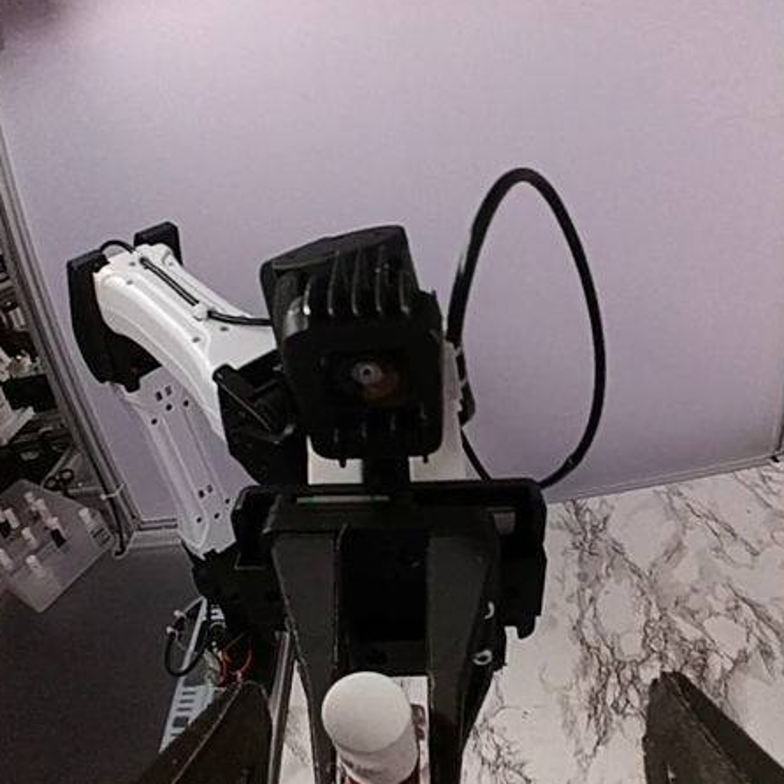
Input: On which side, left or right, of the fingers is the white cap at pixel 366,711?
Output: left
